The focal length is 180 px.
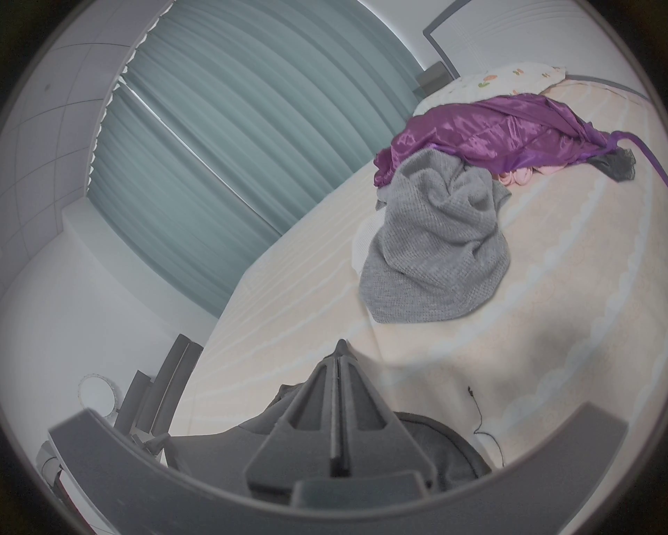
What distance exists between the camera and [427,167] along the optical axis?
16.2cm

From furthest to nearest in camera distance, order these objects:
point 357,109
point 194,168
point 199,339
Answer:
1. point 199,339
2. point 194,168
3. point 357,109

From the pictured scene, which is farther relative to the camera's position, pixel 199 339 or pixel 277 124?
pixel 199 339

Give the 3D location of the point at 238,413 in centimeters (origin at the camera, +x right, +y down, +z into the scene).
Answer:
(-17.9, 27.5, 25.6)

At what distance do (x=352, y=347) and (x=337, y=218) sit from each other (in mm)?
458

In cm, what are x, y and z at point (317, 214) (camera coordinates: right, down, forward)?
(-7.7, -25.9, 86.2)

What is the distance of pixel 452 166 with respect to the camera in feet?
0.505

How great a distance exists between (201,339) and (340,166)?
2485 mm

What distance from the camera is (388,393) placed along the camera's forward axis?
14.1 centimetres

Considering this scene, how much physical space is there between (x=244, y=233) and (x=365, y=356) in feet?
5.267

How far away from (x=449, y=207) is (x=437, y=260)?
0.048 metres

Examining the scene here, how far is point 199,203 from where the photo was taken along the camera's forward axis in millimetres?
1317

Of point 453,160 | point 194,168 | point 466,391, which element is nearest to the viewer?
point 466,391

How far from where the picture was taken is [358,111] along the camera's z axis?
3.255ft

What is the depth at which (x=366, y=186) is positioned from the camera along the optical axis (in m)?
0.608

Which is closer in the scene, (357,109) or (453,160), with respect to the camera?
(453,160)

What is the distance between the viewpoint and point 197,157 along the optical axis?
1.086 meters

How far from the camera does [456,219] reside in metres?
0.141

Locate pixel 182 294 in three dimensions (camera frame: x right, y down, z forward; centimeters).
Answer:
(-201.1, 36.3, 194.9)

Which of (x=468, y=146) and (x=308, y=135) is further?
(x=308, y=135)

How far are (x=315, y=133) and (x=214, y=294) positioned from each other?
6.690 feet

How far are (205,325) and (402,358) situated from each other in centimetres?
266.2

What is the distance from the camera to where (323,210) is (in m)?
0.846
